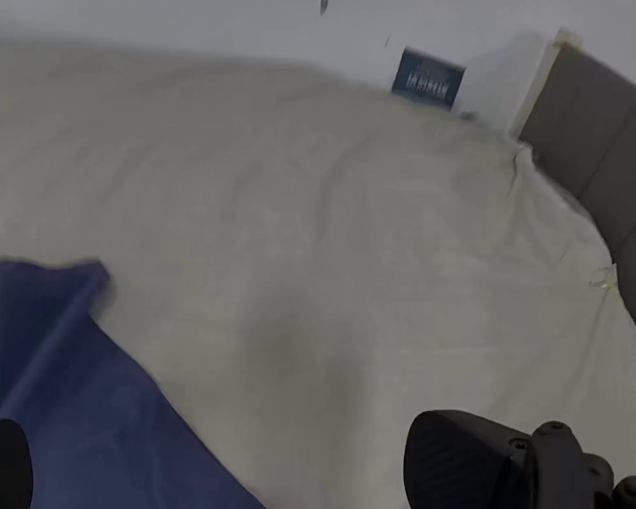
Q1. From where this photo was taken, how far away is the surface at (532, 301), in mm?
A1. Depth: 430 mm.

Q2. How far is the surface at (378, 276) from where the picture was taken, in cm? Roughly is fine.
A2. About 39 cm.

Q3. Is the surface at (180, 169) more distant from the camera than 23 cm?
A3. yep

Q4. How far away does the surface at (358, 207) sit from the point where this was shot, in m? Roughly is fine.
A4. It's roughly 0.46 m from the lens.

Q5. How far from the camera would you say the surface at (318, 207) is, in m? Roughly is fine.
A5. It's about 0.44 m away.

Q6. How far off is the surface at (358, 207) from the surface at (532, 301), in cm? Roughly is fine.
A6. Around 25 cm, point to point.

